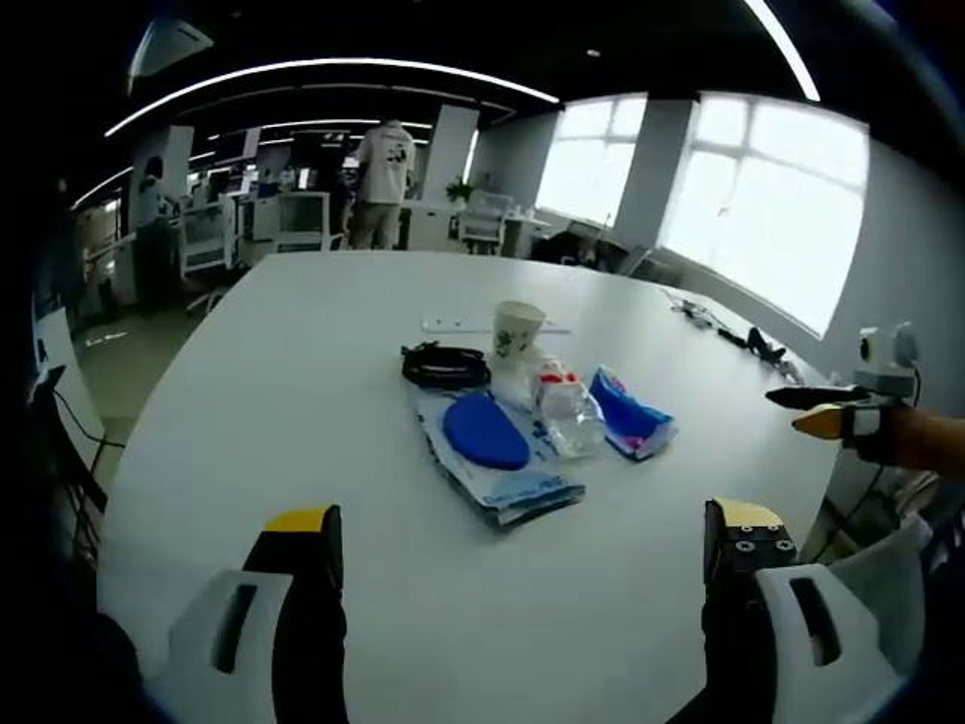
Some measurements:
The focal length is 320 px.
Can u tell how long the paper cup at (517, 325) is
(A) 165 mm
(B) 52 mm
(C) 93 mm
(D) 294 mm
C
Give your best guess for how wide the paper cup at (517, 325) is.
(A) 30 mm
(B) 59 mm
B
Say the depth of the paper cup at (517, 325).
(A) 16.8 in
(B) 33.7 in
A
